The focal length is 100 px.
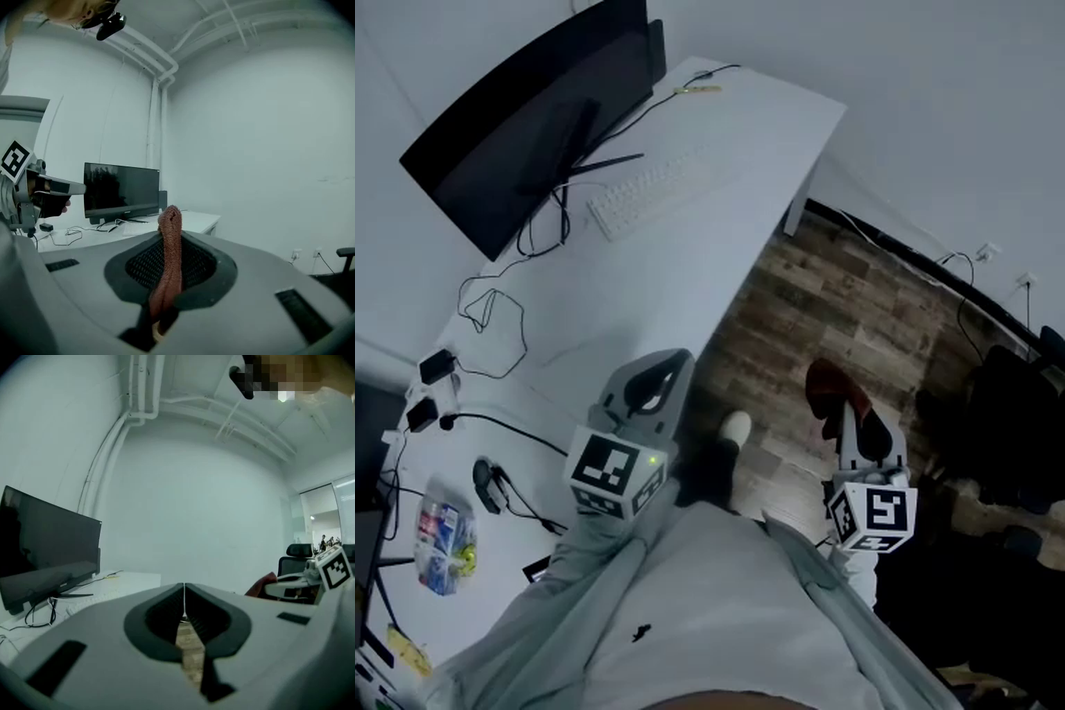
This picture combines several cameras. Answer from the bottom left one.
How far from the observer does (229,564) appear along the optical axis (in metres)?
1.33

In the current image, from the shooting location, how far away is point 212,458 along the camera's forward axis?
1.43 m

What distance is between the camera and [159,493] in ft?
3.99

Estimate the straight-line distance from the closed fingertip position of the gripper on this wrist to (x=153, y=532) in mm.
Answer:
1092

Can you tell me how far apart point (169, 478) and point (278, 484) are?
8.375 feet

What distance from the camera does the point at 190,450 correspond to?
1.37 m

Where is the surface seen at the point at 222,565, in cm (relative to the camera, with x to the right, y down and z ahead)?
(60.4, 45.1, 131.0)

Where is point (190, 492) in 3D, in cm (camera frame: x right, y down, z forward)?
(16.2, -52.8, 129.8)

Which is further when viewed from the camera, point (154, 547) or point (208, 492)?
point (208, 492)

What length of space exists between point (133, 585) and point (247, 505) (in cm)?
186.0

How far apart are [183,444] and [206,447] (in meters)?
0.42

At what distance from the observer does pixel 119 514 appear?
109.4cm

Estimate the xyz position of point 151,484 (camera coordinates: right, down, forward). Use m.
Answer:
(-0.323, -0.589, 1.204)

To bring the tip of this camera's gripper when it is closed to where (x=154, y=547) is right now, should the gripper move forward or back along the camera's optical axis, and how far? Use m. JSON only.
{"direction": "forward", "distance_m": 1.043}

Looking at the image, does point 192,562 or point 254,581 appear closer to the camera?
point 192,562

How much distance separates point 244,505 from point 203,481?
772 mm

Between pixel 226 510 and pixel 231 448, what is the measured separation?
1.38 meters

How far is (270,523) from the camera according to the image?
154.4cm

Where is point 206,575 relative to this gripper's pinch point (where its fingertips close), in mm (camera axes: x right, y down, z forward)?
(348, 506, 1143)

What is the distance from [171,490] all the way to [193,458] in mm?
673

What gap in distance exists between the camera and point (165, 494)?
1.23 metres

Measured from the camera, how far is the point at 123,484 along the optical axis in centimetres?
112.1

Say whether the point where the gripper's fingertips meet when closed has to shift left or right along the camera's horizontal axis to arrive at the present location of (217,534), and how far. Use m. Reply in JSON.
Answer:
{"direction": "right", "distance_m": 0.512}

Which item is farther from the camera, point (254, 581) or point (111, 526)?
point (254, 581)

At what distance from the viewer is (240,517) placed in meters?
1.42
